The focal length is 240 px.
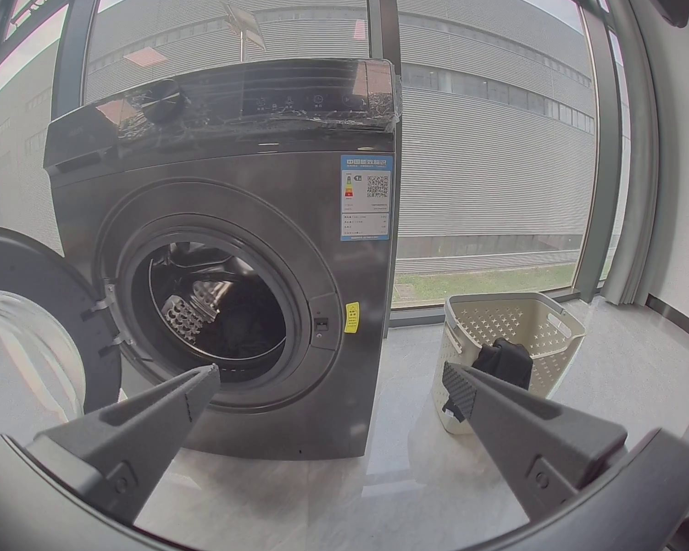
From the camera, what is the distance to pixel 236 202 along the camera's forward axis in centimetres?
27.9

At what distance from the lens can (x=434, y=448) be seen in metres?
0.584

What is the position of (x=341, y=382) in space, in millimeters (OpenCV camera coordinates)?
(-4, 196, 421)

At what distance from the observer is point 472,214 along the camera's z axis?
991mm

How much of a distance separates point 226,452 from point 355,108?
31.32 inches

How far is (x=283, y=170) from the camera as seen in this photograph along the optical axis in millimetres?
265

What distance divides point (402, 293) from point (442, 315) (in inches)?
9.16

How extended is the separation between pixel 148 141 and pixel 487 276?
1396 millimetres

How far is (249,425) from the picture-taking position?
0.468 m

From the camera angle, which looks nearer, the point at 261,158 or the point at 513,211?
the point at 261,158

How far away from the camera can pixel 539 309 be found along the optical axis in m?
0.655

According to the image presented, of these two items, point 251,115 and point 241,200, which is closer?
point 251,115

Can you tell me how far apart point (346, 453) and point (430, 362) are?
1.706ft

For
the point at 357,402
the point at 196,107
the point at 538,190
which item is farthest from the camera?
the point at 538,190

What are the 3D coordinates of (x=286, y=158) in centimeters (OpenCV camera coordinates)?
(-6.9, -14.0, 25.9)

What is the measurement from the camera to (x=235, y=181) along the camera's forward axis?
26.4cm

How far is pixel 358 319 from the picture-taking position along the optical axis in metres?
0.365
